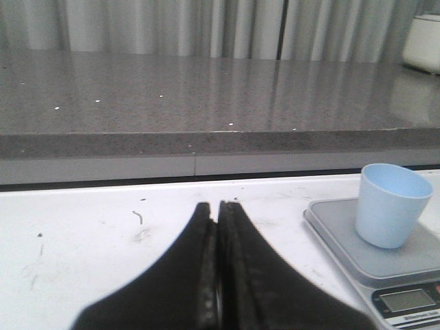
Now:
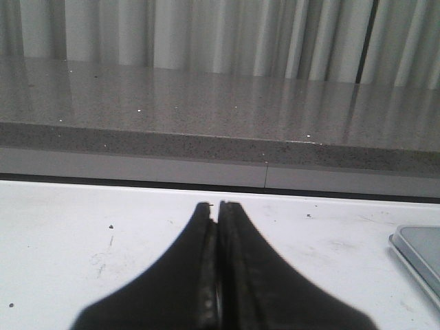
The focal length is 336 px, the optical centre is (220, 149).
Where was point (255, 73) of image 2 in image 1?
[180, 53]
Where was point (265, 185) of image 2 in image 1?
[193, 173]
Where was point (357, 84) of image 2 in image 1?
[277, 60]
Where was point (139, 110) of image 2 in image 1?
[56, 107]
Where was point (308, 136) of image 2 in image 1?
[230, 124]
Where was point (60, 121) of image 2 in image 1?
out of view
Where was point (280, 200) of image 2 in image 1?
[209, 186]
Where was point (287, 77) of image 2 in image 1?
[212, 56]
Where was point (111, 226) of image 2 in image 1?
[39, 234]
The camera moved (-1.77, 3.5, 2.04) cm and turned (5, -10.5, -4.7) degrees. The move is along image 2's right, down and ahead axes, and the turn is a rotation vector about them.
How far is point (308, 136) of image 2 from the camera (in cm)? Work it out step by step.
Same point in image 1: (230, 124)
Lens distortion: small
With the camera's turn undone = (230, 124) rotated by (-5, 10.5, 4.7) degrees = (293, 157)
Shift in y = 157 - 136 = 21 px
Pixels from centre = 157 - 149 = 8 px
Depth = (focal length * move down - pixels from centre * move ahead) / shift = (336 * 3.5 - 8 * 2.04) / 21 = (1176 - 16.32) / 21 = 1159.68 / 21 = 55.2 cm
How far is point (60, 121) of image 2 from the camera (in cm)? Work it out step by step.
Same point in image 1: out of view, so can't triangulate
Estimated depth ~ 53.4 cm
